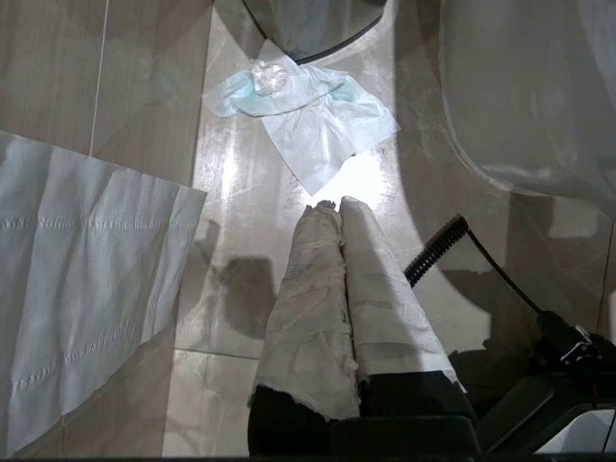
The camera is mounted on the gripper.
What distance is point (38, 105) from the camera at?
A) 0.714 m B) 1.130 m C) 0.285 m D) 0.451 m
C

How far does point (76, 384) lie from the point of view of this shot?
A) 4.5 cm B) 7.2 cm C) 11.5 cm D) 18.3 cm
D

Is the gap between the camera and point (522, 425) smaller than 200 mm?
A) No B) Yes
A

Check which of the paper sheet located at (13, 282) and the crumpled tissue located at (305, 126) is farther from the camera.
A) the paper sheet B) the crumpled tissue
B

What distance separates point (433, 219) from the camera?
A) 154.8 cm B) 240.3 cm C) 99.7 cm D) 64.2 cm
D

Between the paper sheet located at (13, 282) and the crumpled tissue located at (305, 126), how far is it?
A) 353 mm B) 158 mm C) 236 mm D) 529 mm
D

